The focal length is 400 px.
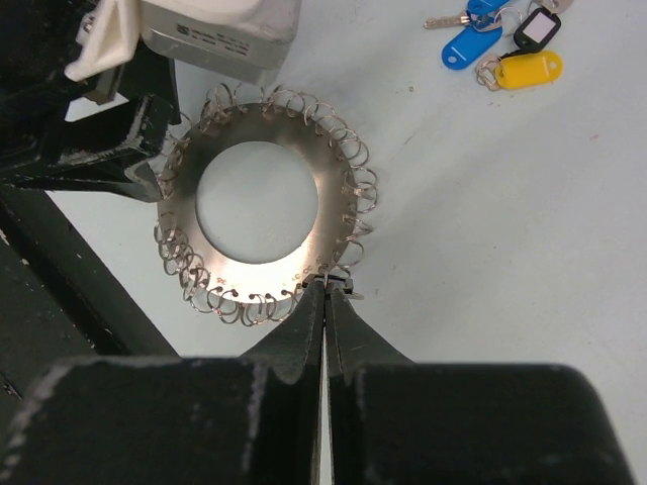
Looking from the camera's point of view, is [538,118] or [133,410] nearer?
[133,410]

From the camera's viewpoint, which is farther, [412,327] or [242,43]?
[412,327]

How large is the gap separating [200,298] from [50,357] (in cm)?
11.4

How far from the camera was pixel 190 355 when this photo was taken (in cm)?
27.6

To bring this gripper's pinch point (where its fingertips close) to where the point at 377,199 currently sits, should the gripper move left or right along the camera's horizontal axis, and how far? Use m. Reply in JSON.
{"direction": "right", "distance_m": 0.036}

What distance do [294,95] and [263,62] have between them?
0.17 m

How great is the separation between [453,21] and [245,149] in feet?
0.57

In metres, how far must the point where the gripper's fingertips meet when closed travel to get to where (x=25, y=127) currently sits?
0.13

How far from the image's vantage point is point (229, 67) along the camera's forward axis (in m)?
0.12

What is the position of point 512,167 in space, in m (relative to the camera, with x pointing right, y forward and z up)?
(0.129, 0.275, 0.055)

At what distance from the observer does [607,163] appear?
10.80 inches

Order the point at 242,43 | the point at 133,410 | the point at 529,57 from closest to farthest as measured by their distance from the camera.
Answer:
the point at 133,410 → the point at 242,43 → the point at 529,57

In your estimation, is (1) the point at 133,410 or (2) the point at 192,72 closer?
(1) the point at 133,410

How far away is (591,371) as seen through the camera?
10.63 inches

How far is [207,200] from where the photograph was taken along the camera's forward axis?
0.28 m

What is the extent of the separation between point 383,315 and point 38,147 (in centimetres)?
21.2

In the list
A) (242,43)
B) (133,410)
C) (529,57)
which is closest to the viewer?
(133,410)

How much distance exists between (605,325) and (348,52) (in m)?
0.26

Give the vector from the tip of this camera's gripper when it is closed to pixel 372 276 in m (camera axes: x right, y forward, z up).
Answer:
(0.032, 0.125, -0.005)

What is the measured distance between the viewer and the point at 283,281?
0.902ft

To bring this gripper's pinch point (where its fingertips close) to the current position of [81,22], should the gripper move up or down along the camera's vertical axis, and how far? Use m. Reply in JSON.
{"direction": "up", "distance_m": 0.085}

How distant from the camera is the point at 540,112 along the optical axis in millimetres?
276

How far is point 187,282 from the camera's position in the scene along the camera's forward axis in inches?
10.90

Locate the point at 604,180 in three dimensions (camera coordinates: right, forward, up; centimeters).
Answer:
(19.3, 27.4, 4.5)

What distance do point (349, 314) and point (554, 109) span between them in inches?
10.05

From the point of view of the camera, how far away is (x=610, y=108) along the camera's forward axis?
0.28m

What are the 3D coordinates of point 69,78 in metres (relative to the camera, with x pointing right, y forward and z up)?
(-0.080, 0.121, 0.052)
